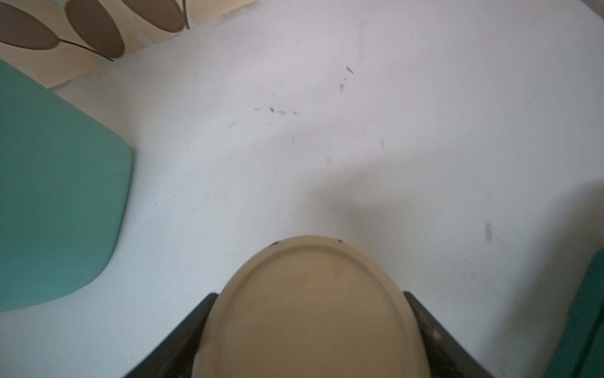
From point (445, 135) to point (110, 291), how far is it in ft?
1.17

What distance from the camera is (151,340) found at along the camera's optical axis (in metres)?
0.19

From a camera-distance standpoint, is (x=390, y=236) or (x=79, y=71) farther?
(x=79, y=71)

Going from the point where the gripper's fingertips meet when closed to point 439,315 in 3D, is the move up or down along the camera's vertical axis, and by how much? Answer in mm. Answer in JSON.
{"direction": "down", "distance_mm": 34}

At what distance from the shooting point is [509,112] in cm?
19.0

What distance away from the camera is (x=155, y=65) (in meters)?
0.34

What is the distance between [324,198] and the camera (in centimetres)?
19.9

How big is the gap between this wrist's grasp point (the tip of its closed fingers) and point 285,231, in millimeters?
103

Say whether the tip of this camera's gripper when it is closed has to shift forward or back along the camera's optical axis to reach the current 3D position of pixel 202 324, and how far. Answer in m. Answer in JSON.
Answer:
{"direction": "back", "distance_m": 0.019}

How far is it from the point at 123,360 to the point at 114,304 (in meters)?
0.05

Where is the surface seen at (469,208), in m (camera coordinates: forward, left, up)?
(0.168, -0.129, -0.017)

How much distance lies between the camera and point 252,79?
28.1 cm

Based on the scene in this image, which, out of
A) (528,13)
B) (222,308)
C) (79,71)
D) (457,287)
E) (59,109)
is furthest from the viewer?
(79,71)

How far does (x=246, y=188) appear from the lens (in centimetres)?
22.2

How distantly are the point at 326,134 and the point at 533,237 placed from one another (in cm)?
18.1

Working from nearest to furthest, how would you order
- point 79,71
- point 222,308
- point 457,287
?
point 222,308 → point 457,287 → point 79,71

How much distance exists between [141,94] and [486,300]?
1.513 ft

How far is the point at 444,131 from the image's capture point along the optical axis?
0.20m

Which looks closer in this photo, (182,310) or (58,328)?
(182,310)

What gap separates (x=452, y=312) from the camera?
0.477ft

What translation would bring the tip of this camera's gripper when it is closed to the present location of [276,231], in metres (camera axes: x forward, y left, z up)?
(0.102, 0.029, 0.010)

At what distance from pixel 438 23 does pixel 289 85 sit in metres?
0.19

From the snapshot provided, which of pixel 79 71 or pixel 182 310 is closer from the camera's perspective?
pixel 182 310

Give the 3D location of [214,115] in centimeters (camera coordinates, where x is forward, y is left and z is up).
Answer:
(27.1, 12.0, 8.4)

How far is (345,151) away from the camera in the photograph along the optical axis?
8.34 inches

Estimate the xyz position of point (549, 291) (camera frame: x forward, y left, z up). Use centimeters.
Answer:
(13.7, -15.7, -6.5)

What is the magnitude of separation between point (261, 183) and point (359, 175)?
0.325ft
